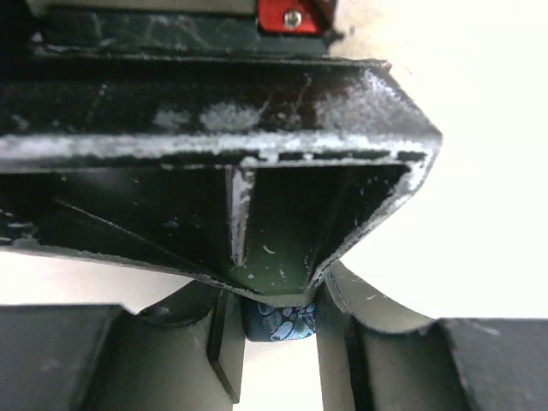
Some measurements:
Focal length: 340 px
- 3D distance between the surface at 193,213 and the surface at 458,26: 138 millimetres
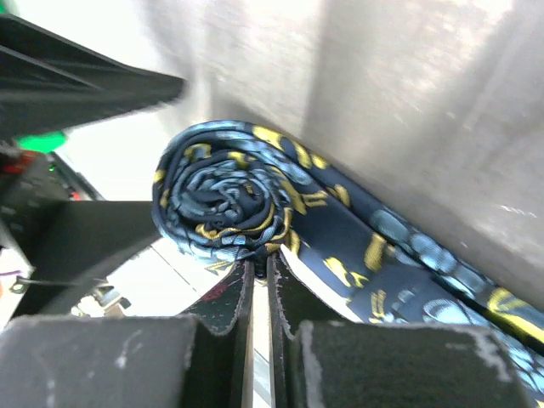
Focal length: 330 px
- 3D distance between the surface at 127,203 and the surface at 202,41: 111 millimetres
